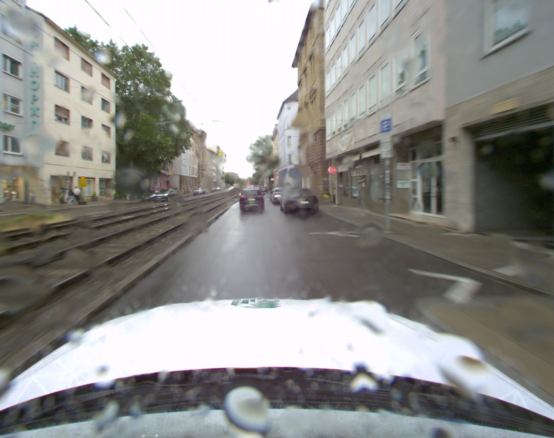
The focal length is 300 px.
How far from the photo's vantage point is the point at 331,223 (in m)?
12.2

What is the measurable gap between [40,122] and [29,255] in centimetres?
2473

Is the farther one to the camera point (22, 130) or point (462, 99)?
point (22, 130)

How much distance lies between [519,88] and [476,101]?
50.7 inches

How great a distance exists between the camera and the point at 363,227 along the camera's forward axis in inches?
424

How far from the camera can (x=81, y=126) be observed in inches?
1177

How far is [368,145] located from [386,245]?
950 centimetres

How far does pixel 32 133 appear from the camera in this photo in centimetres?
2365

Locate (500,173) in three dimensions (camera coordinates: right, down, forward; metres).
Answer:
(6.79, -1.43, 9.64)

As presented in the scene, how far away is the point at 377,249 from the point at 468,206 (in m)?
3.74

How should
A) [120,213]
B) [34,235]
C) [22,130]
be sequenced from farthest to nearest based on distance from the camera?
[22,130] > [120,213] > [34,235]

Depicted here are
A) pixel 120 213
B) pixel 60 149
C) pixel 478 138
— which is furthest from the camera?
pixel 60 149

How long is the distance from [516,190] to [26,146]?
33042 millimetres

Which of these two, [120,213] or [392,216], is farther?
[120,213]

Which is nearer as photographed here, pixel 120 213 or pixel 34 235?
pixel 34 235

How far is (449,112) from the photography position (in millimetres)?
9370

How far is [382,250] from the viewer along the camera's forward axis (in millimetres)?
7225

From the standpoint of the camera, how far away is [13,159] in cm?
2259

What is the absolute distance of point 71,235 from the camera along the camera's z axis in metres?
9.13

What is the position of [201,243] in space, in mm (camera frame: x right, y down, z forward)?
(-2109, 655, 8111)

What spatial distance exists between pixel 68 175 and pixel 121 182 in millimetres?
25313

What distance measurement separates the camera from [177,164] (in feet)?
219

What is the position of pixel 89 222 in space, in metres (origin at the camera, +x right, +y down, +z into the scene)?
(-8.43, 0.14, 12.62)
